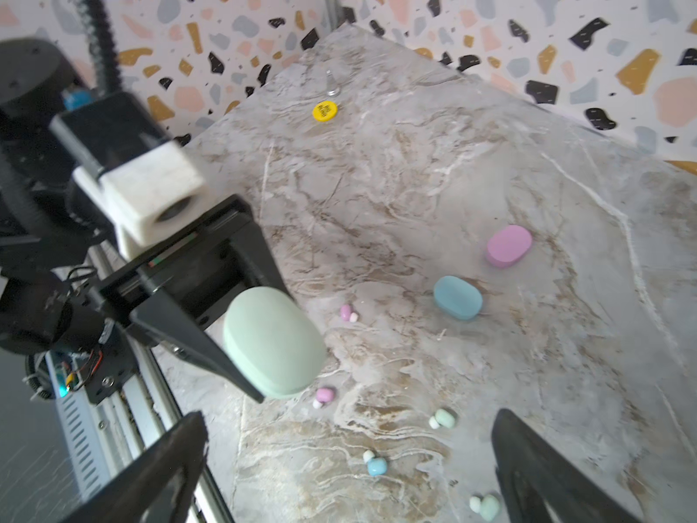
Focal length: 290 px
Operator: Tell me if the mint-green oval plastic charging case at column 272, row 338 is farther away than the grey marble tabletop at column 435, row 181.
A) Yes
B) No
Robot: B)
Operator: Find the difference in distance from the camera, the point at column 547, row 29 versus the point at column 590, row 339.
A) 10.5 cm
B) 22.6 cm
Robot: A)
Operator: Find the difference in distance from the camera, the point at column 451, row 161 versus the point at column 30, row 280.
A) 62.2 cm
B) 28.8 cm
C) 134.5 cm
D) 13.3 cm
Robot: D)
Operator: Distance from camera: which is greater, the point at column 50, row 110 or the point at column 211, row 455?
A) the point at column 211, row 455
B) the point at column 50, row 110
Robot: A)
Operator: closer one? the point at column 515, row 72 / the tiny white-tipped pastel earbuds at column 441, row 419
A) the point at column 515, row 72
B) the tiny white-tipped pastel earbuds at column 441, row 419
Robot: B)
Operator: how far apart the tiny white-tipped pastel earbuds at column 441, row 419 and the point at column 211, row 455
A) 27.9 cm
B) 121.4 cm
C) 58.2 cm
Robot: A)
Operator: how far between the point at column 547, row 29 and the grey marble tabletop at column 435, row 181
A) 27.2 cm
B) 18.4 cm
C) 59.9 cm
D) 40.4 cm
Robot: A)
